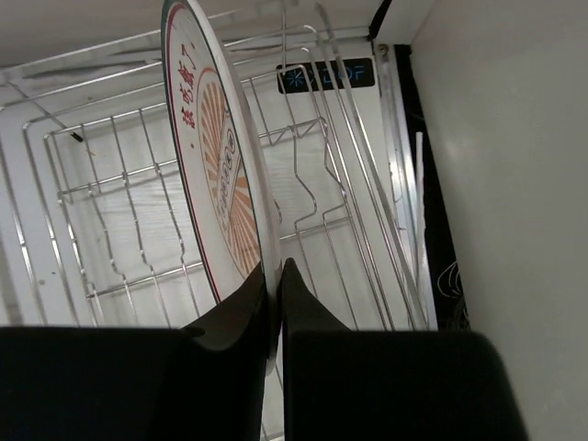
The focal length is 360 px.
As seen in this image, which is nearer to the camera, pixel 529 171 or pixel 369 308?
pixel 529 171

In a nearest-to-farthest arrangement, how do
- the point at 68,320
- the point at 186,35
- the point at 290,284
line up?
the point at 290,284, the point at 186,35, the point at 68,320

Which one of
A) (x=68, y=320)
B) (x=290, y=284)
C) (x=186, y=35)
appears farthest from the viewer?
(x=68, y=320)

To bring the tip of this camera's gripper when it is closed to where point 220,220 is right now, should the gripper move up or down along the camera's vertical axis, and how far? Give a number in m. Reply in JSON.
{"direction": "up", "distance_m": 0.020}

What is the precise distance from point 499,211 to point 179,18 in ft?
1.015

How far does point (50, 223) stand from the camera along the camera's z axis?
38.6 cm

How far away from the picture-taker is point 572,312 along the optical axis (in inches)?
10.45

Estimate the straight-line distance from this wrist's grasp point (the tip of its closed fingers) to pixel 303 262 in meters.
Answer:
0.248

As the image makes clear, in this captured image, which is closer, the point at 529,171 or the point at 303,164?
the point at 529,171

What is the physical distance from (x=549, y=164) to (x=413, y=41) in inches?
9.75

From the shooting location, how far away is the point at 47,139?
1.280 feet

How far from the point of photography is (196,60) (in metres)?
0.167

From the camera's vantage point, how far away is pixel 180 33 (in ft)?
0.545

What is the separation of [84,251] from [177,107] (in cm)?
25.0

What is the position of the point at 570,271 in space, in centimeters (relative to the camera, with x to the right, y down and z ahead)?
(20.3, 3.3, 26.2)

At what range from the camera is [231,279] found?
22.0 centimetres

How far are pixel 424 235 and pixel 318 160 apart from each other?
0.496 ft

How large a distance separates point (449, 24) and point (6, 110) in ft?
1.571

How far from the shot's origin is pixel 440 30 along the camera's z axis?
0.375 m

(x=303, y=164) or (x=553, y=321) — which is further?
(x=303, y=164)

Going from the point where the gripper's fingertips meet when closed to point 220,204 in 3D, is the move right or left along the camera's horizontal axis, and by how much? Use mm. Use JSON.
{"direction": "left", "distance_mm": 37}

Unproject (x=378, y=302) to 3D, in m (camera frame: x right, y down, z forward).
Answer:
(0.092, 0.084, 0.396)

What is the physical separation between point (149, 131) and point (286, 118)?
0.152 m

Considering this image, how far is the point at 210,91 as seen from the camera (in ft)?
0.547

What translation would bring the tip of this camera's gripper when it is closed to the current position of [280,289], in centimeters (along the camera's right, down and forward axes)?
(0.2, 0.3, -4.2)

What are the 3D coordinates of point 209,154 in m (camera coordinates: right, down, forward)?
(-0.048, -0.040, 0.204)

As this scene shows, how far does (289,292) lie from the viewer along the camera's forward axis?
4.05 inches
